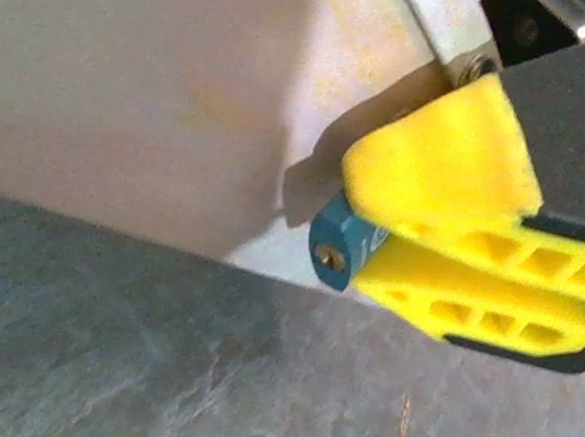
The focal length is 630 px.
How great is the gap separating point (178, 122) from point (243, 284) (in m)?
0.14

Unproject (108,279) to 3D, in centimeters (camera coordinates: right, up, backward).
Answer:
(-6.1, -2.1, -21.5)

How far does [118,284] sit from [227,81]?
11.4cm

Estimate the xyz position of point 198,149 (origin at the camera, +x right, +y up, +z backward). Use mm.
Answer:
(-19, 14, -132)

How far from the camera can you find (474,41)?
0.14 metres

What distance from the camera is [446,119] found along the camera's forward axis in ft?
0.41

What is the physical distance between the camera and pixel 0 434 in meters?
0.16

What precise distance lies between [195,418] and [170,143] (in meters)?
0.11

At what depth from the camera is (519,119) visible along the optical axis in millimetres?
123

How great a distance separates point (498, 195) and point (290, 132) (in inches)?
1.90

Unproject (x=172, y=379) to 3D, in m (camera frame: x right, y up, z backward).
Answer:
(-0.040, -0.053, -0.208)

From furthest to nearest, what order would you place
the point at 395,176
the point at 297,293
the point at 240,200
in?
the point at 297,293
the point at 240,200
the point at 395,176

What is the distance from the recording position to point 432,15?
0.13m

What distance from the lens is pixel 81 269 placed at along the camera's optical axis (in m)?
0.21

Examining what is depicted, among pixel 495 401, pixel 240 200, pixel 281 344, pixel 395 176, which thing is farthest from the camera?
pixel 495 401

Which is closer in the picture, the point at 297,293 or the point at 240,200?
the point at 240,200

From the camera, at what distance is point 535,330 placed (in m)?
0.15

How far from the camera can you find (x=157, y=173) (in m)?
0.13

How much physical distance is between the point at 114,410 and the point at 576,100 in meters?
0.15

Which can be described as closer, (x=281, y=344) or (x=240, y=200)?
(x=240, y=200)

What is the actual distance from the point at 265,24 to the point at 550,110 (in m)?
0.06

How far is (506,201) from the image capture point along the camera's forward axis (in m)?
0.11
